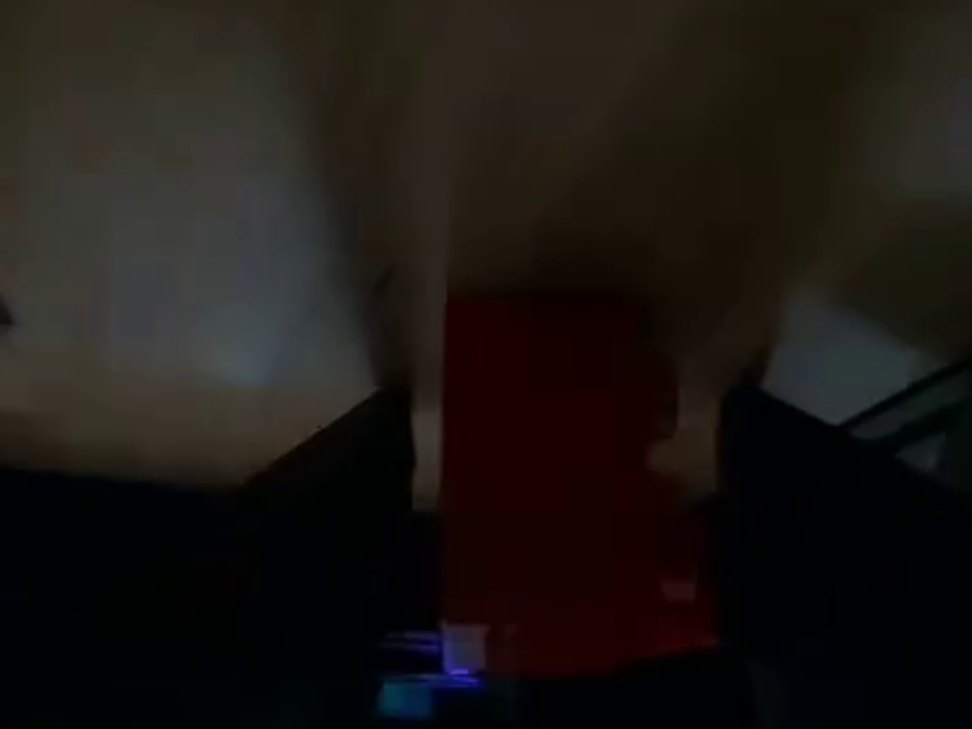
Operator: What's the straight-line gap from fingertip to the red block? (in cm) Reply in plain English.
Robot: The straight-line distance between the gripper tips and the red block is 3.1 cm.
